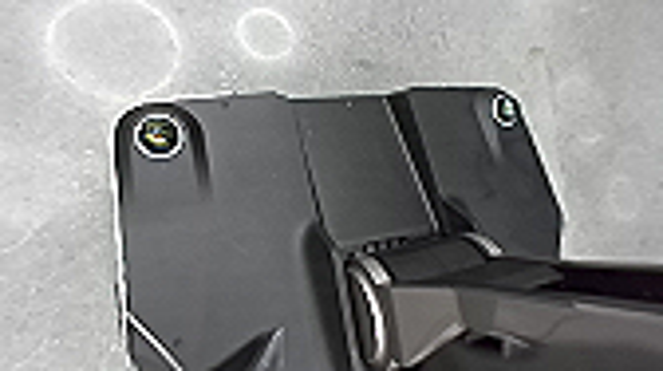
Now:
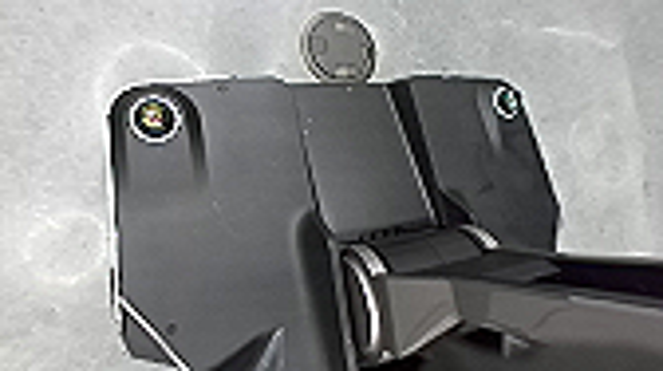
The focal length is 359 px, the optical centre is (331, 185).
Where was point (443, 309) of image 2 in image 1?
[448, 317]
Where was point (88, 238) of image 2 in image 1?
[89, 255]
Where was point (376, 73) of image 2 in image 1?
[375, 85]
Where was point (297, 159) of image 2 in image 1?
[301, 173]
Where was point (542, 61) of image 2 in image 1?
[538, 69]
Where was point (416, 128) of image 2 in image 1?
[416, 138]
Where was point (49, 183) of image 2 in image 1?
[53, 202]
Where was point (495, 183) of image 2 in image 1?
[496, 191]
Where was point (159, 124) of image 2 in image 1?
[163, 140]
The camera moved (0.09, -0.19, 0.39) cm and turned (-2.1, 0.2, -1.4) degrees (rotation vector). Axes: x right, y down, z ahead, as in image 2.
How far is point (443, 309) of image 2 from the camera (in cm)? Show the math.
Match in image 1: (448, 317)
Lens distortion: small
Corrected for the turn = (448, 317) rotated by (2.1, -0.2, 1.4) degrees = (442, 305)
Shift in y = 305 - 309 = -4 px, too small to triangulate
Depth: about 30.0 cm
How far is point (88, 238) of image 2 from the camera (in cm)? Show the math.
Match in image 1: (89, 255)
Lens distortion: small
Corrected for the turn = (89, 255) rotated by (2.1, -0.2, 1.4) degrees = (87, 236)
Shift in y = 236 - 238 = -2 px, too small to triangulate
Depth: about 63.9 cm
